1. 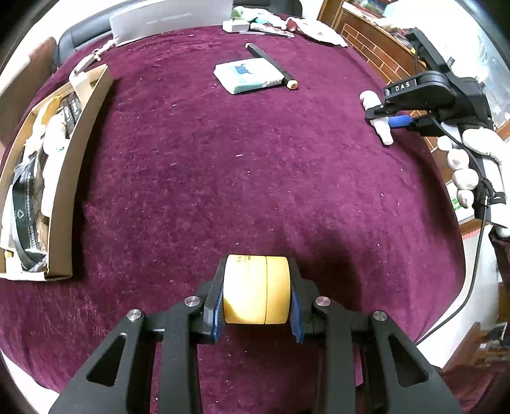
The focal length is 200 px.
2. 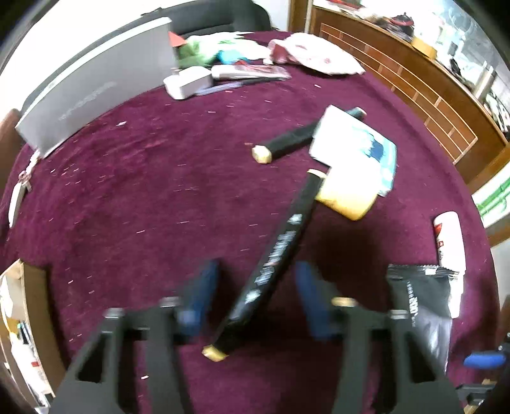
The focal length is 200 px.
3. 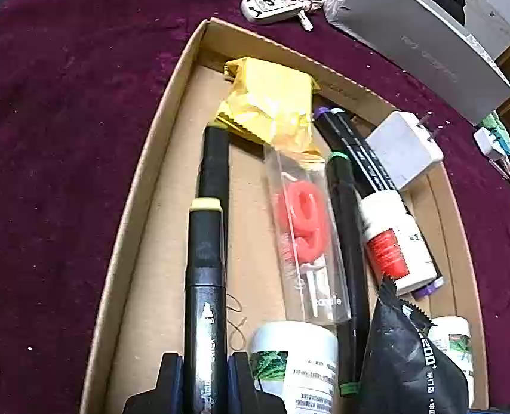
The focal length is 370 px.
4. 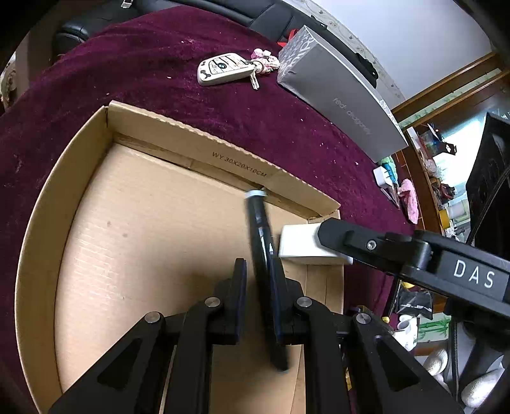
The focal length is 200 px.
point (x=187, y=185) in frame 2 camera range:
15 cm.
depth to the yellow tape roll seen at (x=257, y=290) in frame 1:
9 cm.
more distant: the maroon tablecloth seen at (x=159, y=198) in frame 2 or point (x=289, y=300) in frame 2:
The maroon tablecloth seen at (x=159, y=198) in frame 2.
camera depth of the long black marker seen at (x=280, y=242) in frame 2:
12 cm.
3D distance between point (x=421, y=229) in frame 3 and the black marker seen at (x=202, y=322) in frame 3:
21 cm.
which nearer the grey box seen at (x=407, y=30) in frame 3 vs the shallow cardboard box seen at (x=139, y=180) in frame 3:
The shallow cardboard box.
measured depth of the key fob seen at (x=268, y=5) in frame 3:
33 cm.
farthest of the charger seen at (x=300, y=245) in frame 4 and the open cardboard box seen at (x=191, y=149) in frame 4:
The charger.
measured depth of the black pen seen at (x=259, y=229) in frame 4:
14 cm.
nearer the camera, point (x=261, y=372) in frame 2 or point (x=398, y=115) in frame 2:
Point (x=261, y=372) in frame 2.
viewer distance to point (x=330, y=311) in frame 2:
7 cm.
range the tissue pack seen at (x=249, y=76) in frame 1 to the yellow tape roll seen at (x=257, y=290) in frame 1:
23 cm.
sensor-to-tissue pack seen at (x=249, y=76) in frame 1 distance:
20 cm.
